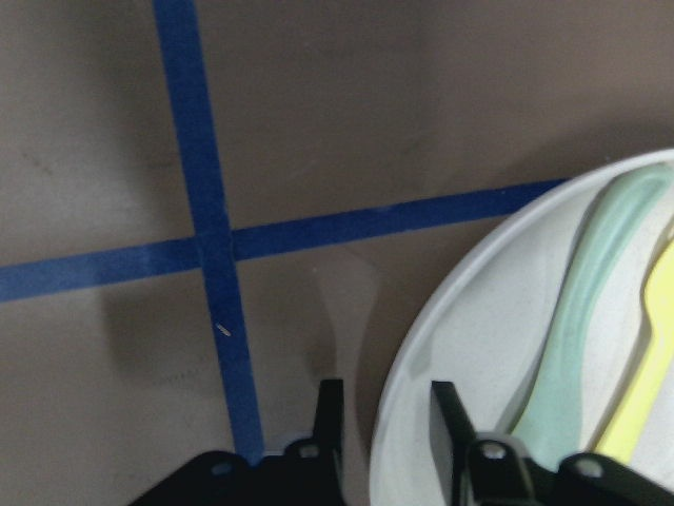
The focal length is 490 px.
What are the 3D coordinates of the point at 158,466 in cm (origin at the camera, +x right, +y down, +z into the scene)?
(-6.5, 7.6, 17.2)

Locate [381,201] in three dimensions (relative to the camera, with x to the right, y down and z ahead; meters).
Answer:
(0.013, -0.017, 0.163)

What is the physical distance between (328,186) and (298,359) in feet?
0.21

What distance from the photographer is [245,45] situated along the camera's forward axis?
0.446 ft

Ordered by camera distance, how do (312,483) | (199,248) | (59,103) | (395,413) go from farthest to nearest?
(395,413) > (199,248) > (59,103) > (312,483)

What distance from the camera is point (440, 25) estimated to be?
150 millimetres

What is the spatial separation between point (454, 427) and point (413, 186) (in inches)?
3.06

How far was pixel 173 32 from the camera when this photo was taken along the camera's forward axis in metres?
0.13

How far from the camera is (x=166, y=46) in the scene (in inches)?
5.16

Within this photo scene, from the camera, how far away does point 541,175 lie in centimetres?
17.9

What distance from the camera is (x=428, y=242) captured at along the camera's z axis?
173 mm

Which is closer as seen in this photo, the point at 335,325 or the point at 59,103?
the point at 59,103

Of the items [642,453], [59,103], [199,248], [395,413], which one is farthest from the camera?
[642,453]

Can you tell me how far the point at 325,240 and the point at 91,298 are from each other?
0.243ft

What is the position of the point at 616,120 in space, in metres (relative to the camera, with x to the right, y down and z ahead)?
(0.102, -0.049, 0.181)

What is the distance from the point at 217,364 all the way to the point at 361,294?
0.06m

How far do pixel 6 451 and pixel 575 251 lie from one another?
0.20 meters

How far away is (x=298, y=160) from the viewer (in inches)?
5.94

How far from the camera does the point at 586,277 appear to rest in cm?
17.6

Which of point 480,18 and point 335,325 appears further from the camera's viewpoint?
point 335,325

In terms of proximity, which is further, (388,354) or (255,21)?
(388,354)

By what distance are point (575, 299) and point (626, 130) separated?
6.7 centimetres

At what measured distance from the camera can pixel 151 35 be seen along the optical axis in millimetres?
129
